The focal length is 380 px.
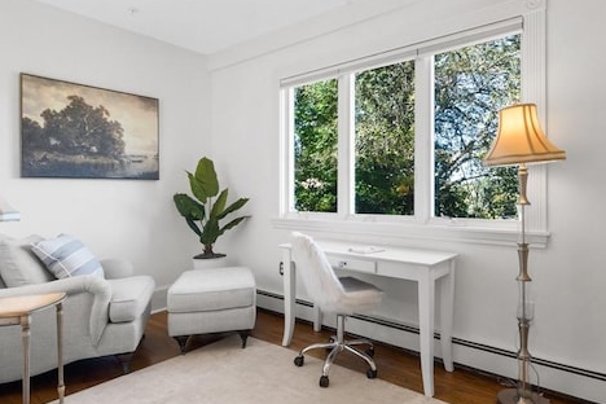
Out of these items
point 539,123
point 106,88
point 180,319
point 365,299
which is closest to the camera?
point 539,123

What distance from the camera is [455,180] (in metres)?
2.65

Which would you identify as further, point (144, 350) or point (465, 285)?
point (144, 350)

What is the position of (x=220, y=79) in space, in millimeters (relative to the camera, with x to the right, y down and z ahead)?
(-912, -1383, 4345)

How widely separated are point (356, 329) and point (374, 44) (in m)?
2.29

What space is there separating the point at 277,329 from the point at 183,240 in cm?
158

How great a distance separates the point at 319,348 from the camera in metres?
2.91

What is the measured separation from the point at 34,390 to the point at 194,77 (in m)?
3.18

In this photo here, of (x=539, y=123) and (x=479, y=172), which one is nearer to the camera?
(x=539, y=123)

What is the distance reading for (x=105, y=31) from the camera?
11.8 ft

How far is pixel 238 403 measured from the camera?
2181mm

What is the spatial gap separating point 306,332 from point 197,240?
5.82ft

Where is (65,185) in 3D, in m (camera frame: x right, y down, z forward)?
(-2.03, -0.14, 3.42)

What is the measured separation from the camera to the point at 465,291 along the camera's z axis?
2.49 m

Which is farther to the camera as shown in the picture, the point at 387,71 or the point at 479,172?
the point at 387,71

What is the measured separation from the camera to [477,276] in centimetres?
243

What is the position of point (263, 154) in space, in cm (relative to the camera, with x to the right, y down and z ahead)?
(-39, -48, 389)

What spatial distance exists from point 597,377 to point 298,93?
3.12 metres

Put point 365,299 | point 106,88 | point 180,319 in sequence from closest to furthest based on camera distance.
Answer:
1. point 365,299
2. point 180,319
3. point 106,88

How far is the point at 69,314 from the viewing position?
2460 millimetres

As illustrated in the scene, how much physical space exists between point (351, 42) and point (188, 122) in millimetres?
2072

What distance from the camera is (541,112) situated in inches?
84.8

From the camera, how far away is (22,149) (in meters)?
3.17
